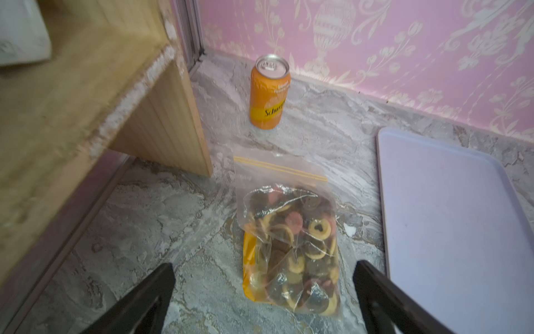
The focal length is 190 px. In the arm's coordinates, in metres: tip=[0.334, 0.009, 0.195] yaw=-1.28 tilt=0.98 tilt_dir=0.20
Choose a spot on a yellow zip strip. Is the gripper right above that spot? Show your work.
Yellow zip strip: at (236, 159)
Spot straight below the gripper: (247, 272)
Gap right in the picture ≈ -0.026 m
Gap up in the picture ≈ 0.168 m
Picture right, in the arm's axes = (cos(yaw), sin(yaw)) = (cos(-1.28), sin(-1.28)) = (0.287, -0.958)
Picture up, in the arm's axes = (-sin(yaw), cos(yaw)) = (0.958, 0.287)
Move = gap right · picture right + gap up · picture up = -0.026 · (0.287, -0.958) + 0.168 · (0.958, 0.287) = (0.153, 0.073) m
Target = tip + move = (0.334, 0.009) + (0.153, 0.073) = (0.487, 0.082) m
Length of the move = √(0.153² + 0.073²) = 0.170 m
Lined up (within 0.02 m)? 0.170 ≥ 0.02, so no
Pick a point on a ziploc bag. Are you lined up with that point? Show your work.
Ziploc bag: at (286, 205)
Spot straight below the gripper: (247, 272)
Gap right in the picture ≈ 0.053 m
Gap up in the picture ≈ 0.079 m
Picture right, in the arm's axes = (cos(yaw), sin(yaw)) = (cos(-1.28), sin(-1.28)) = (0.287, -0.958)
Picture up, in the arm's axes = (-sin(yaw), cos(yaw)) = (0.958, 0.287)
Move = gap right · picture right + gap up · picture up = 0.053 · (0.287, -0.958) + 0.079 · (0.958, 0.287) = (0.091, -0.028) m
Target = tip + move = (0.334, 0.009) + (0.091, -0.028) = (0.425, -0.019) m
Length of the move = √(0.091² + (-0.028)²) = 0.095 m
Lined up (within 0.02 m)? 0.095 ≥ 0.02, so no
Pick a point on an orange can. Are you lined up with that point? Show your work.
Orange can: at (269, 75)
Spot straight below the gripper: (247, 272)
Gap right in the picture ≈ 0.018 m
Gap up in the picture ≈ 0.242 m
Picture right, in the arm's axes = (cos(yaw), sin(yaw)) = (cos(-1.28), sin(-1.28)) = (0.287, -0.958)
Picture up, in the arm's axes = (-sin(yaw), cos(yaw)) = (0.958, 0.287)
Move = gap right · picture right + gap up · picture up = 0.018 · (0.287, -0.958) + 0.242 · (0.958, 0.287) = (0.237, 0.052) m
Target = tip + move = (0.334, 0.009) + (0.237, 0.052) = (0.571, 0.061) m
Length of the move = √(0.237² + 0.052²) = 0.243 m
Lined up (within 0.02 m)? 0.243 ≥ 0.02, so no
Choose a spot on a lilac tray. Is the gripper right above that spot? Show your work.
Lilac tray: at (459, 235)
Spot straight below the gripper: (247, 272)
Gap right in the picture ≈ 0.357 m
Gap up in the picture ≈ 0.051 m
Picture right, in the arm's axes = (cos(yaw), sin(yaw)) = (cos(-1.28), sin(-1.28)) = (0.287, -0.958)
Picture up, in the arm's axes = (-sin(yaw), cos(yaw)) = (0.958, 0.287)
Move = gap right · picture right + gap up · picture up = 0.357 · (0.287, -0.958) + 0.051 · (0.958, 0.287) = (0.151, -0.327) m
Target = tip + move = (0.334, 0.009) + (0.151, -0.327) = (0.485, -0.318) m
Length of the move = √(0.151² + (-0.327)²) = 0.360 m
Lined up (within 0.02 m)? 0.360 ≥ 0.02, so no
